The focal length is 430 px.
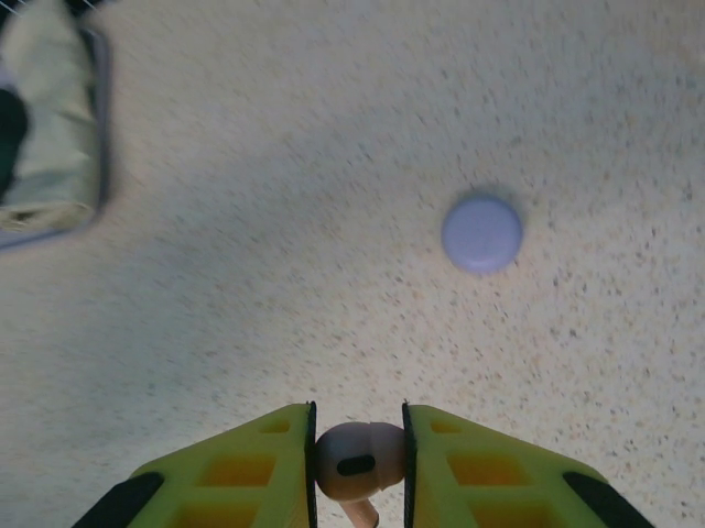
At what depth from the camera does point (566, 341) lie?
0.836 ft

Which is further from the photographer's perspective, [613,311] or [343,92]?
[343,92]

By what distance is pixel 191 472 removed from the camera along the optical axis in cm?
6.3

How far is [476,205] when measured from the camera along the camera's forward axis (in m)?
0.27

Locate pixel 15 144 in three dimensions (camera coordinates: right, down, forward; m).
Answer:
(-0.356, -0.130, 0.449)

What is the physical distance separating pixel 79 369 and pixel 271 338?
7.72 inches

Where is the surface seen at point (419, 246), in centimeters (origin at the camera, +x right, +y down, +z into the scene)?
(4.4, -1.5, 29.5)

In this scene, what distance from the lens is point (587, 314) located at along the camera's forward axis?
0.25 metres

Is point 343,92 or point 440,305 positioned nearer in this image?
point 440,305

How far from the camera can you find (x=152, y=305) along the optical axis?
365 mm

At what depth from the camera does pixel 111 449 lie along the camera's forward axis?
35.4 centimetres

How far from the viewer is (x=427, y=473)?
62 millimetres

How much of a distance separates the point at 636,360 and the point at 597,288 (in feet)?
0.15

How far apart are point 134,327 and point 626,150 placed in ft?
1.28

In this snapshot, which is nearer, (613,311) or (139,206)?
(613,311)

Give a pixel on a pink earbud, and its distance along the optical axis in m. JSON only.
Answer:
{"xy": [355, 453], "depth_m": 0.081}

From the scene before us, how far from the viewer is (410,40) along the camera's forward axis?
1.067ft

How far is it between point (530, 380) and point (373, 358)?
9.9 centimetres
